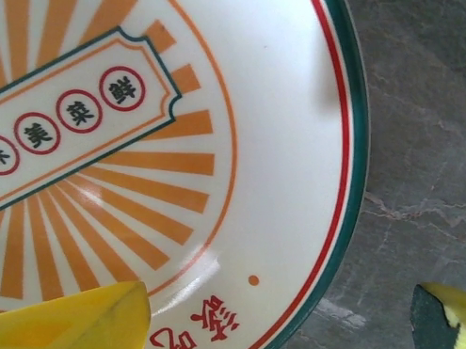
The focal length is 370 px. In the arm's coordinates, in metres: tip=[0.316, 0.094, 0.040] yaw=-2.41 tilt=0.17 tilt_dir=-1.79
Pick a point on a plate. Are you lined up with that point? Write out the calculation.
Plate: pixel (256, 128)
Where the gripper would land: (268, 267)
Offset right in the image ~ -0.001 m
Offset up in the image ~ 0.040 m
Image right, in the arm's axes = (cos(yaw), sin(yaw)) = (cos(-2.41), sin(-2.41)) = (-0.744, -0.668)
Image up, in the arm's axes = (-sin(yaw), cos(yaw)) = (0.668, -0.744)
Move = offset right * image right + offset up * image up = -0.001 * (-0.744, -0.668) + 0.040 * (0.668, -0.744) = (0.027, -0.029) m
Goal = tip + move = (0.316, 0.094) + (0.027, -0.029) = (0.343, 0.065) m
Distance to move = sqrt(0.027**2 + (-0.029)**2) = 0.040 m
Lined up (within 0.02 m)? 0.040 >= 0.02, so no
